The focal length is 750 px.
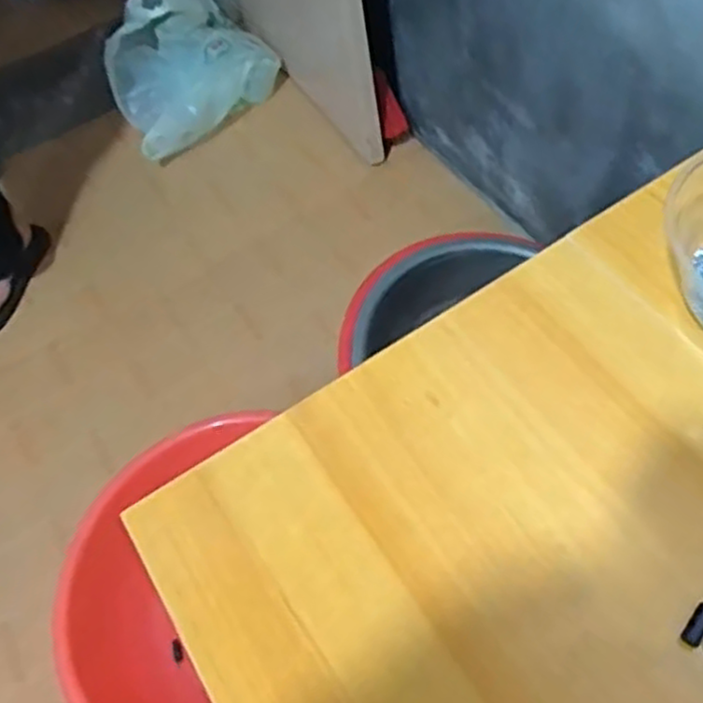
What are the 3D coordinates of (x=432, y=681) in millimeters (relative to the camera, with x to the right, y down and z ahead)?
(35, 141, 327)

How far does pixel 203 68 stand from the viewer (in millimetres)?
1225

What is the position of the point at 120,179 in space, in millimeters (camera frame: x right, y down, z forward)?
(-373, -281, 1238)

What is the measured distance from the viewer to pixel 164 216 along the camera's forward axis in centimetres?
122.2

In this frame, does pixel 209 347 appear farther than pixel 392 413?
Yes

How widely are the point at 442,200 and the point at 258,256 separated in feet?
1.006

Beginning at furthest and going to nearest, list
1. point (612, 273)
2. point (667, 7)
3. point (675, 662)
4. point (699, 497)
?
point (667, 7), point (612, 273), point (699, 497), point (675, 662)

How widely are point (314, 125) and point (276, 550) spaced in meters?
1.037

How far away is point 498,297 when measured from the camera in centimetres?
42.9

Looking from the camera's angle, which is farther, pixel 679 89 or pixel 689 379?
pixel 679 89

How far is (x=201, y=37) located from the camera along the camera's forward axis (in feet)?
4.193

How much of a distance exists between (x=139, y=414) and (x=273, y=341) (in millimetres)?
216

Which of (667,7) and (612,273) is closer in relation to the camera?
(612,273)

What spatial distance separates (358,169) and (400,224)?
128mm

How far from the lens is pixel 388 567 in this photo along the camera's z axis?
0.358 meters

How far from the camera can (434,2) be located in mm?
1020

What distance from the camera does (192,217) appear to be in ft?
4.036

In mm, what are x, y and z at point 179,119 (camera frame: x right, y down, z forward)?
(-282, -385, 1244)

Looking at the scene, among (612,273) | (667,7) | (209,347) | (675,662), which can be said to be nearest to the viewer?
(675,662)

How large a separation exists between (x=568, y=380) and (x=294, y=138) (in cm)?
98.3

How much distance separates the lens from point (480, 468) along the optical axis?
38.2 centimetres

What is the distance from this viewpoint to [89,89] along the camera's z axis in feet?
4.738

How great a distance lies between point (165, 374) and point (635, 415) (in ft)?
2.730
